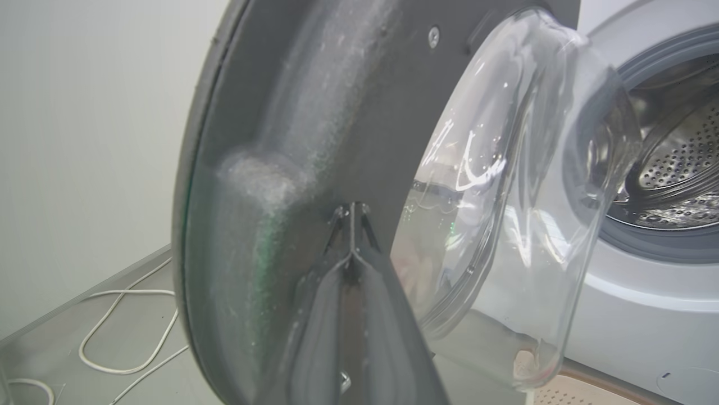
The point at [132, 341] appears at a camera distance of 66.7 cm.
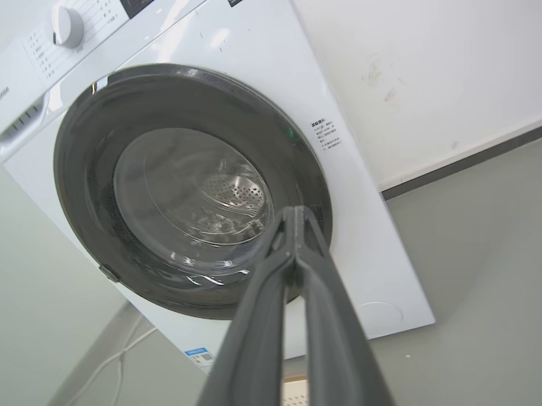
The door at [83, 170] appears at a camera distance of 48.5 cm.
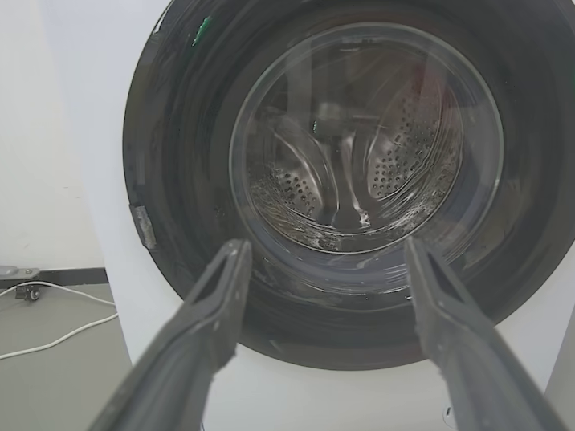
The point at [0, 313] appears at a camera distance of 110.2 cm.
